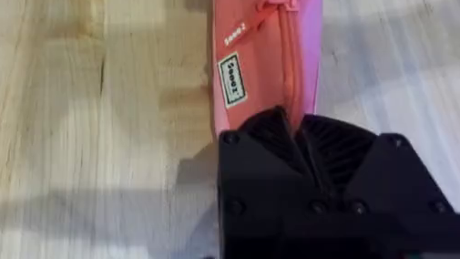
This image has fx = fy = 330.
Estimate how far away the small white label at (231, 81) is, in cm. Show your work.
Real size ~ 3.3 cm
Endpoints: (227, 56), (236, 103)
Size in pixels = sqrt((236 - 227)**2 + (103 - 56)**2) = 48 px
Depth = focal length * real size / size in pixels = 330 * 3.3 / 48 = 22.7 cm
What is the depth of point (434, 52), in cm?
34.3
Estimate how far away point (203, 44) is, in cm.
29.6
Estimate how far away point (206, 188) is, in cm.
24.9
